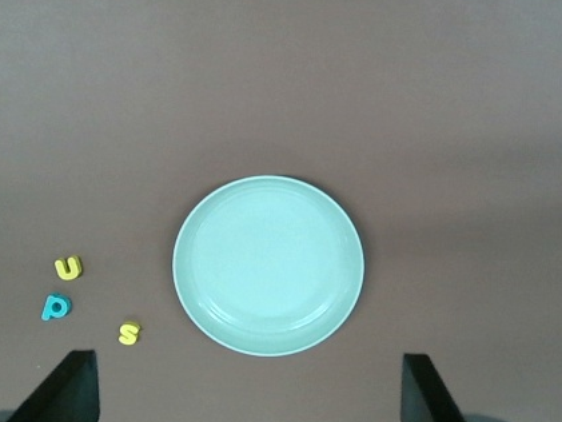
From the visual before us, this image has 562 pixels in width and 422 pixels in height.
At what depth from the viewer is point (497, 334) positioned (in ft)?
1.91

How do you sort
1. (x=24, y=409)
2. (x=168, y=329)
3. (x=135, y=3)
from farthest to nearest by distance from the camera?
(x=168, y=329) > (x=135, y=3) > (x=24, y=409)

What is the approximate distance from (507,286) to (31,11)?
57.3cm

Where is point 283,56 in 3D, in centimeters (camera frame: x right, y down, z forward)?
(0.3, -15.4, 50.6)

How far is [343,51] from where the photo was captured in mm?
503

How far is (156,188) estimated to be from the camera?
0.55 meters

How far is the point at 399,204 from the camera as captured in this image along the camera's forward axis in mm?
544

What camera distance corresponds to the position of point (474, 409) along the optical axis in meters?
0.61

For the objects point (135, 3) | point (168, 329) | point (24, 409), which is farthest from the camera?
point (168, 329)

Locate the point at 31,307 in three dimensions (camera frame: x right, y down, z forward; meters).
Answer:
(-0.278, 0.107, 0.585)

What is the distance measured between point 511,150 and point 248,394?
0.40m

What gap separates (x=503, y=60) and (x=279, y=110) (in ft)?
0.75

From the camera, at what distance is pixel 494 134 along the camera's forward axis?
52.2 centimetres

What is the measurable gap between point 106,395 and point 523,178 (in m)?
0.53

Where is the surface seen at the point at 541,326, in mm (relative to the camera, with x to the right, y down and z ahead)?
(290, 128, 578)

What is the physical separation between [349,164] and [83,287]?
1.049 feet

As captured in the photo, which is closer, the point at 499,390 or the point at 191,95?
the point at 191,95

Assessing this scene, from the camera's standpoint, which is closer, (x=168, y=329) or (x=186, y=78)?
(x=186, y=78)

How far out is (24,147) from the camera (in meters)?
0.54

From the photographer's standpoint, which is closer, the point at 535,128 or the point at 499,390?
the point at 535,128

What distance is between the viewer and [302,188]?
0.53 metres

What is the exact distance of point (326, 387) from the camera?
23.78 inches

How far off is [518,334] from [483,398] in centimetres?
8.7
